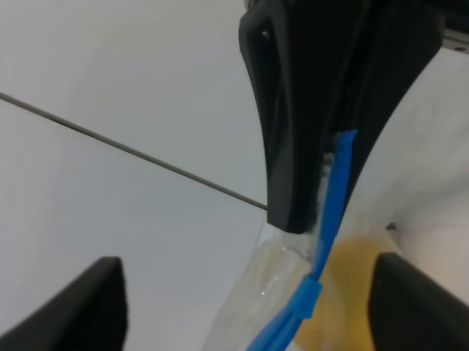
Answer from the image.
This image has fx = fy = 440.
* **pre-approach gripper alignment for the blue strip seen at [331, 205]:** 3 cm right, 1 cm up
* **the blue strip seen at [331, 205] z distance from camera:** 14 cm
